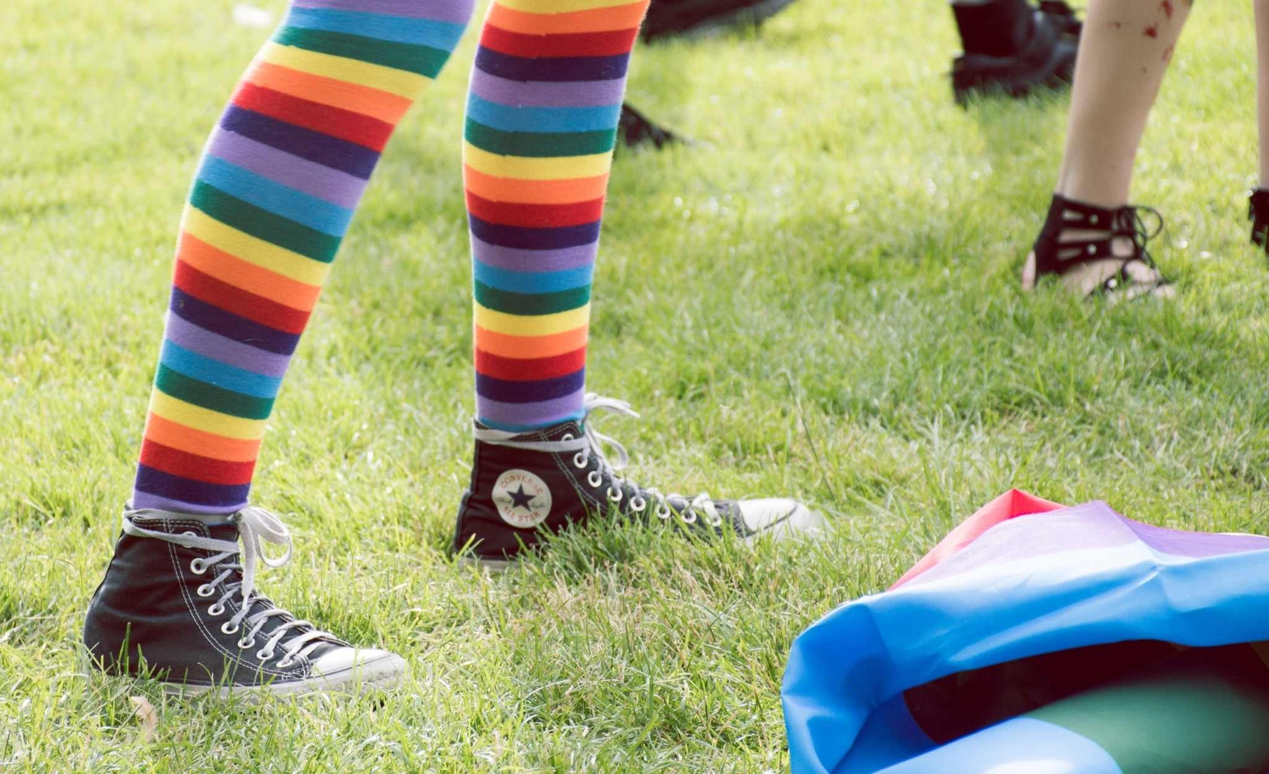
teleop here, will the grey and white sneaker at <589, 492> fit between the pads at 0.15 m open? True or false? true
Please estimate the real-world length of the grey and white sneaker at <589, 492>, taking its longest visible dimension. approximately 0.28 m
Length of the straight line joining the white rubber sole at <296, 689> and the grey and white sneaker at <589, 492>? approximately 0.30 m
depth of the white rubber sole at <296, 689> approximately 1.23 m
